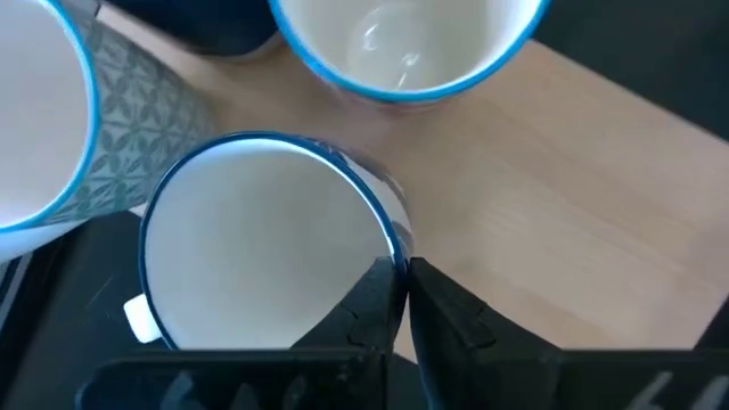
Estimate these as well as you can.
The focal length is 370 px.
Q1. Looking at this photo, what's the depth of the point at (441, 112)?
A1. 21.3 centimeters

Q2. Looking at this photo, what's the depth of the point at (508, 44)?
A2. 10.3 centimeters

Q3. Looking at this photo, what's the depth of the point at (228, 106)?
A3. 21.8 centimeters

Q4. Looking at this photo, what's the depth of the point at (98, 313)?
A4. 28.6 centimeters

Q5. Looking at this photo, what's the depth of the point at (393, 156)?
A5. 21.6 centimeters

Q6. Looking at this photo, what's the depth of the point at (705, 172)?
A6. 20.8 centimeters

